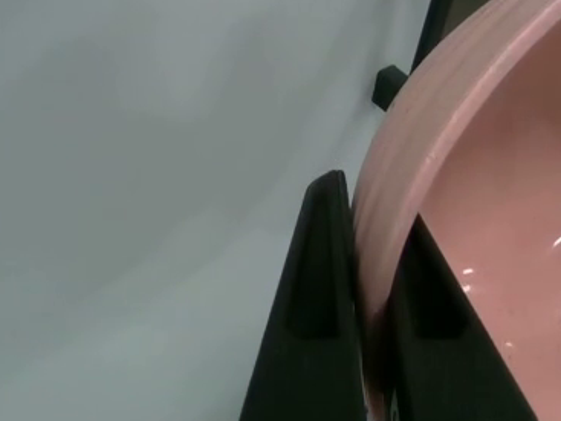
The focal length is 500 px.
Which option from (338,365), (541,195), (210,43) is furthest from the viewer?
(210,43)

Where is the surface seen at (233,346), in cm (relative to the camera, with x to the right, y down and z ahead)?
(-3.4, 10.0, 37.0)

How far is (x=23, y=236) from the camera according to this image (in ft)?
0.623

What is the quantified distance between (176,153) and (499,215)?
4.92 inches

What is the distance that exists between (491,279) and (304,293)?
8.7 centimetres

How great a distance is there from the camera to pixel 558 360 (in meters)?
0.150

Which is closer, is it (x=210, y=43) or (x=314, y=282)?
(x=314, y=282)

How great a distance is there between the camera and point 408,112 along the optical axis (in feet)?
0.293

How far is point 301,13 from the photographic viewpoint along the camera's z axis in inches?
7.67

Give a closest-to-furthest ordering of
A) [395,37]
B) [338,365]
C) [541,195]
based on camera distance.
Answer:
[338,365] → [541,195] → [395,37]

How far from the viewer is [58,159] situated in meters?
0.177

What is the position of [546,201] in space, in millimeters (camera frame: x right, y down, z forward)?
(81, -3, 146)

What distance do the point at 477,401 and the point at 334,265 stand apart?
1.29 inches

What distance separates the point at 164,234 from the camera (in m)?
0.236

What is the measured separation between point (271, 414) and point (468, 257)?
0.100 meters

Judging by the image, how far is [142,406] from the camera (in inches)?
13.67

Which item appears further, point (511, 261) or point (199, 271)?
point (199, 271)

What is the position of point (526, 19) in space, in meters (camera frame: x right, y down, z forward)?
(0.037, -0.029, 0.074)

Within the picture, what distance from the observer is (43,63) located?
0.498ft

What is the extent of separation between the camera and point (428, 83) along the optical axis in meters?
0.088

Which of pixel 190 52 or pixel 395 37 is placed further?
pixel 395 37

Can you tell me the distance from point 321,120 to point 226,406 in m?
0.310

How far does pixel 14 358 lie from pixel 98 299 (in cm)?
4.3
